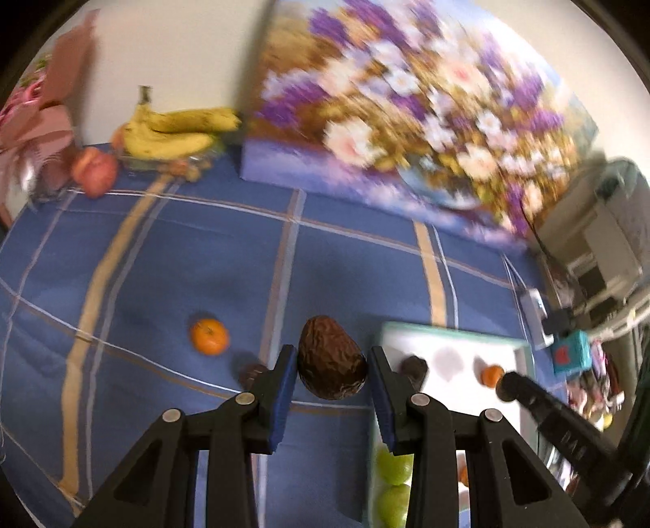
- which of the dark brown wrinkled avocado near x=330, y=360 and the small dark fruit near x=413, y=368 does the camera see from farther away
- the small dark fruit
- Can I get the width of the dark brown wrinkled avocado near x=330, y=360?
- about 42mm
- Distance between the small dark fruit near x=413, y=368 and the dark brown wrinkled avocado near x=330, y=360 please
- about 161mm
